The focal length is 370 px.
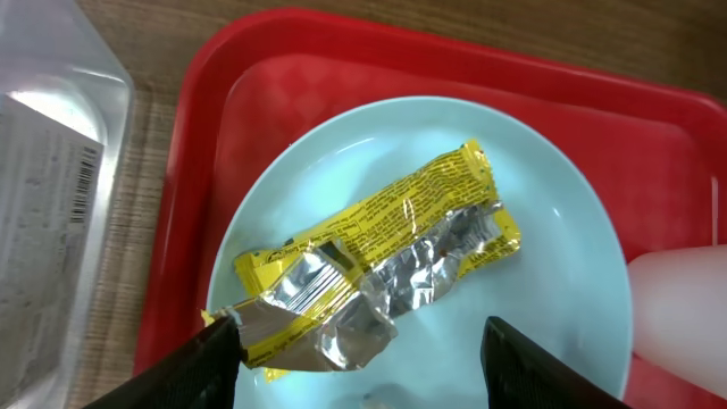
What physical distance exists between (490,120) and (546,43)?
3.11 inches

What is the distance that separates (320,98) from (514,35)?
0.114 metres

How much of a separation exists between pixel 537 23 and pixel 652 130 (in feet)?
0.292

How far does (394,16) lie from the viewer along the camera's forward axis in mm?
187

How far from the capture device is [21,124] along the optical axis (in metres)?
0.086

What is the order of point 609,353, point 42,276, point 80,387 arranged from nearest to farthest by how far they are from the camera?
point 42,276 → point 80,387 → point 609,353

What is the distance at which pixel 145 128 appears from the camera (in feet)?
0.527

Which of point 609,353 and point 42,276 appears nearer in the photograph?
point 42,276

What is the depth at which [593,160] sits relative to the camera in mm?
198

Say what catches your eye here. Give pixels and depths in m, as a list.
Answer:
- pale blue plate [545,227]: 0.182 m

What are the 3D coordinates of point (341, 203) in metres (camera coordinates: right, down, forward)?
(-0.010, -0.001, 0.164)

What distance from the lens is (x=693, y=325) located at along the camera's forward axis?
0.469ft

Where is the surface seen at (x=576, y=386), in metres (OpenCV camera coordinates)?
(0.035, 0.030, 0.060)

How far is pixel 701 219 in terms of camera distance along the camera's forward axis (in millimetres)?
207

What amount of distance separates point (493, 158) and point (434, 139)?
32 mm

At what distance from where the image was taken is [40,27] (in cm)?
15.4

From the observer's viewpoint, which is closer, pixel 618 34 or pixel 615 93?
pixel 615 93

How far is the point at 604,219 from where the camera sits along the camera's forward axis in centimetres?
16.9
